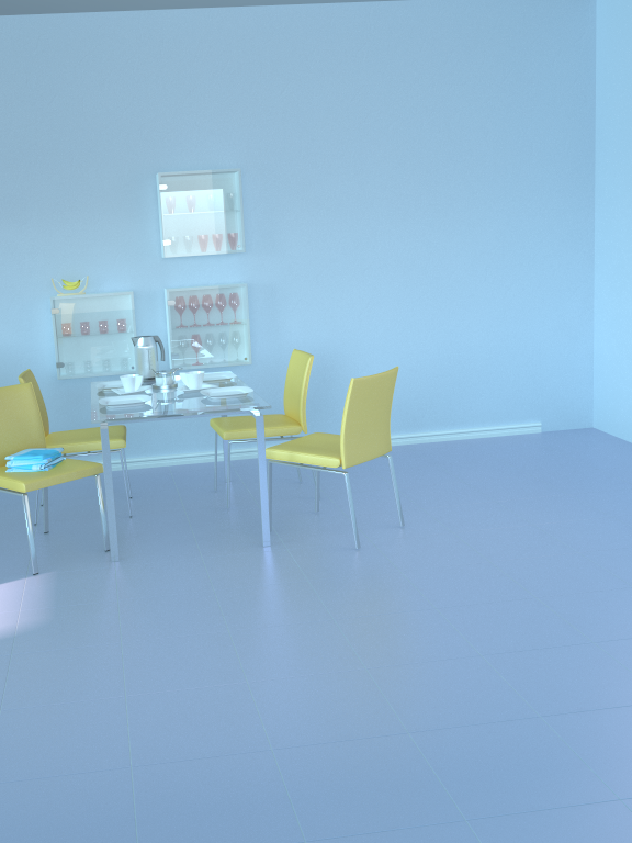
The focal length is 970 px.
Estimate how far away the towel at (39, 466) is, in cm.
410.0
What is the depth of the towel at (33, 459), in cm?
409.7
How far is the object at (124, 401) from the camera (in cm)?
422.7
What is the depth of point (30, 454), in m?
4.081
